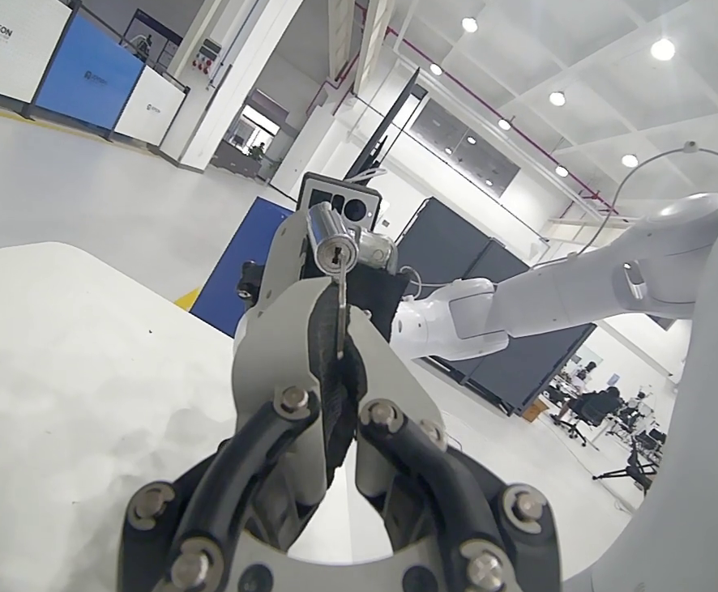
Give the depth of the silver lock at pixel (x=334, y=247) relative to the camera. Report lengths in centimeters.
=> 17.1 centimeters
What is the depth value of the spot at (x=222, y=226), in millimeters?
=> 4342 millimeters
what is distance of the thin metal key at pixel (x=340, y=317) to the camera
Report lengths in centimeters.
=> 12.6 centimeters
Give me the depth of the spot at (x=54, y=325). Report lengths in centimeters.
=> 45.5 centimeters
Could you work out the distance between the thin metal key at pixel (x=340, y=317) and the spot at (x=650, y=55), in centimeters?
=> 588.1 centimeters
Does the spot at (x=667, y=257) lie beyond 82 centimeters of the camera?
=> no
